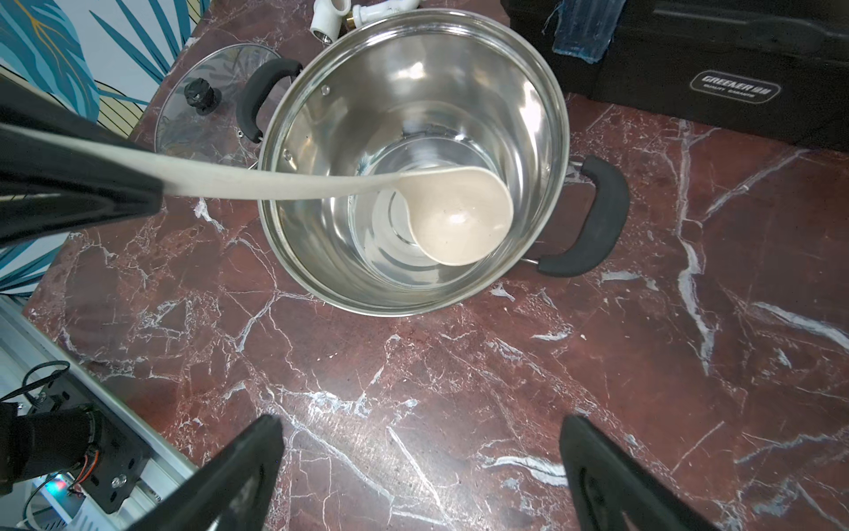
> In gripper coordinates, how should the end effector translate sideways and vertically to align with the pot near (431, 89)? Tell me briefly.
Go 13 millimetres right and 98 millimetres up.
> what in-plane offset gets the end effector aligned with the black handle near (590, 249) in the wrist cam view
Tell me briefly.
Shift 109 millimetres right and 9 millimetres up.
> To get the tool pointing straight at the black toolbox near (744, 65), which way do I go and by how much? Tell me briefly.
It needs 261 millimetres right and 112 millimetres up.
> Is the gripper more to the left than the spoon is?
yes
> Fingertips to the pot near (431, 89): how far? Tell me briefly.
Close to 307 millimetres.
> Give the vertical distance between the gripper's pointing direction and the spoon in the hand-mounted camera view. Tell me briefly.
Target offset 22 millimetres up.
